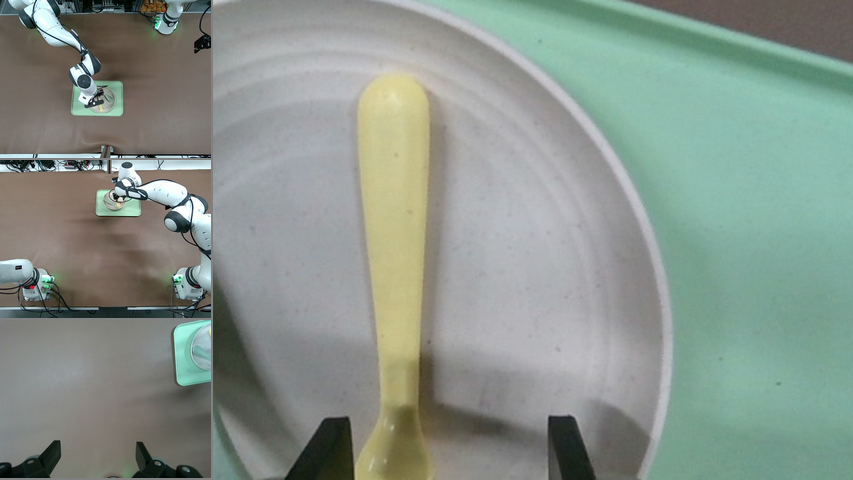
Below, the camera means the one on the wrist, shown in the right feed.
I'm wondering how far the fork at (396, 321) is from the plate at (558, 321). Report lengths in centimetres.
Around 5.0 cm
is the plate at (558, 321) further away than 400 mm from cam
No
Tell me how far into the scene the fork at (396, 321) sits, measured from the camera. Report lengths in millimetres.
Around 169 mm
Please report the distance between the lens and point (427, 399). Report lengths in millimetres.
Around 182 mm
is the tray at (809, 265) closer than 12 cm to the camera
No
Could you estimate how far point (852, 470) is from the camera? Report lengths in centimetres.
Around 19.2 cm
